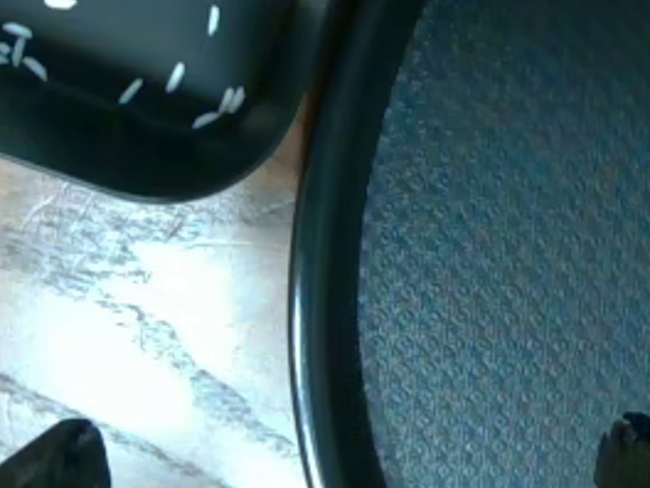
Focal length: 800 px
Looking through the camera, point x=567, y=225 is about 19.3cm away.
Looking through the camera, point x=582, y=247 is about 19.5cm away.
Looking through the camera, point x=464, y=457 is about 20.8cm away.
Looking through the camera, point x=257, y=247 is about 19.6cm away.
Looking through the camera, point x=446, y=18 is about 18.0cm away.
Looking through the camera, point x=594, y=395 is about 20.5cm away.
